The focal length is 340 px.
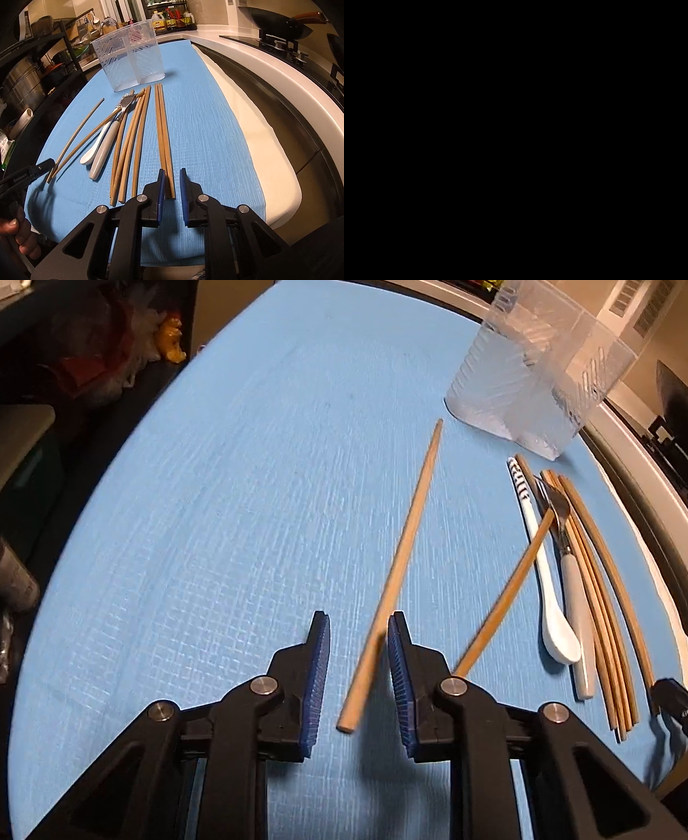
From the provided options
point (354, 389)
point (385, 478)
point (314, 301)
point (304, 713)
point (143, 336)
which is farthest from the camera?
point (143, 336)

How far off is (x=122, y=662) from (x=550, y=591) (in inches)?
8.41

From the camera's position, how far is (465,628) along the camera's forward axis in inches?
5.93

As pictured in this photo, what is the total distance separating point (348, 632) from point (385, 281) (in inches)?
35.44

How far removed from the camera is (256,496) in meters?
0.160

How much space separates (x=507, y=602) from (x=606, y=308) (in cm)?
129.0

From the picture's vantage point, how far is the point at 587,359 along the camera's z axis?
0.205 meters

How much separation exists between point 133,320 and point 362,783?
954mm

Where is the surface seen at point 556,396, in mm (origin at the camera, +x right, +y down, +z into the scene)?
(198, -149, 245)

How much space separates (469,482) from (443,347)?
31.4cm

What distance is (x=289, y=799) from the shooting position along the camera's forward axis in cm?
9.2

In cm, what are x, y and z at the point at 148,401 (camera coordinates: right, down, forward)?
(-45.5, -35.1, 62.4)

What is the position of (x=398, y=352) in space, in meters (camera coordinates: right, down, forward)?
(0.060, -0.236, 0.334)

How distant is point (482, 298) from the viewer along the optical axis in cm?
94.0

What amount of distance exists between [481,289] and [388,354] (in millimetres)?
1122

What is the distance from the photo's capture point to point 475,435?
271 millimetres

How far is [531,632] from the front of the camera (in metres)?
0.161

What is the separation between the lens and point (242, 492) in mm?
159

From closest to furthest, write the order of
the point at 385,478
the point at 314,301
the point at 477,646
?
the point at 477,646 < the point at 385,478 < the point at 314,301

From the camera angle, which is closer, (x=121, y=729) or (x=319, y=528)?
(x=121, y=729)

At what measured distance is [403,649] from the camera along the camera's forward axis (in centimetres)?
9.6

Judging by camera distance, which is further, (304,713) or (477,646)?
(477,646)

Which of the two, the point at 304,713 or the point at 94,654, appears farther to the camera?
the point at 94,654
